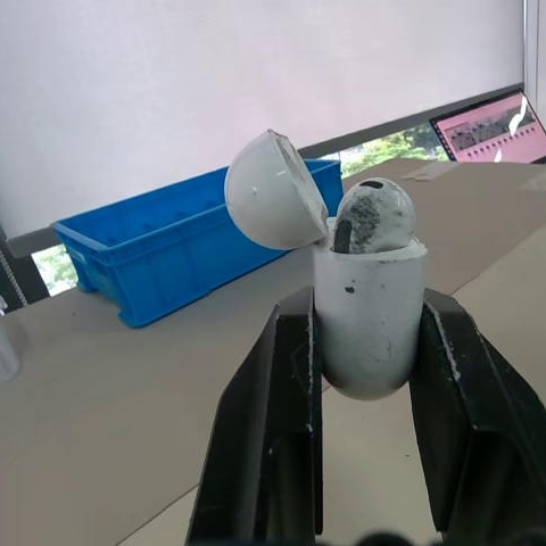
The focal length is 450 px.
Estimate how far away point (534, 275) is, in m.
0.374
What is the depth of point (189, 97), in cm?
77.3
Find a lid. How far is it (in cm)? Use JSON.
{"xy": [275, 205], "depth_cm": 7.4}
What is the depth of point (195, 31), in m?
0.760
